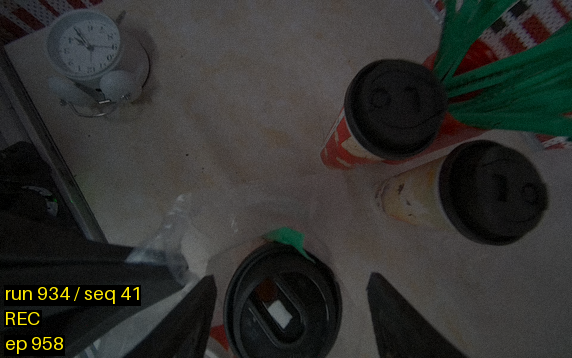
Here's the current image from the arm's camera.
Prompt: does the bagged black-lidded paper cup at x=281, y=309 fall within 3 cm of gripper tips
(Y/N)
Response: N

